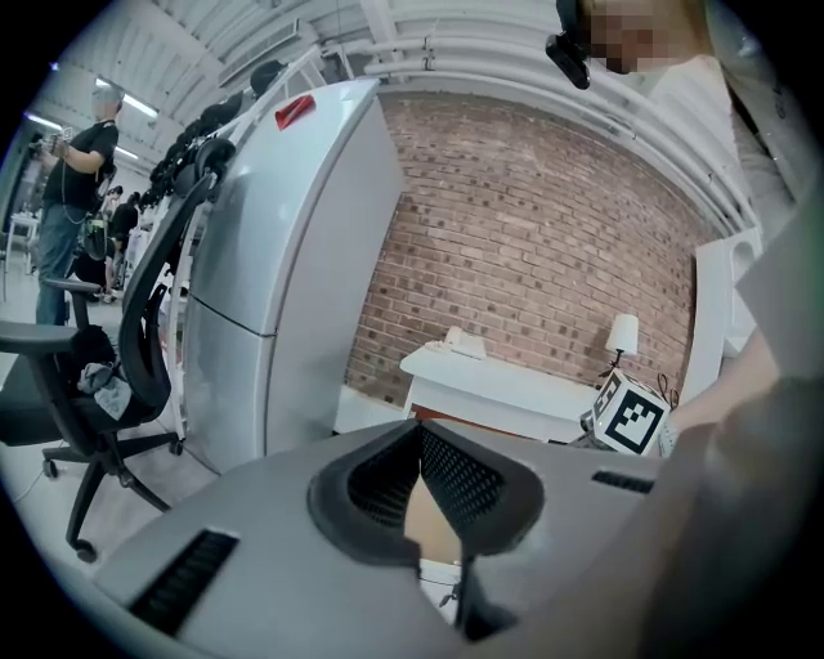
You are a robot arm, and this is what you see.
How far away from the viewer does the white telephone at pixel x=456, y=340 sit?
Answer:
27.5 inches
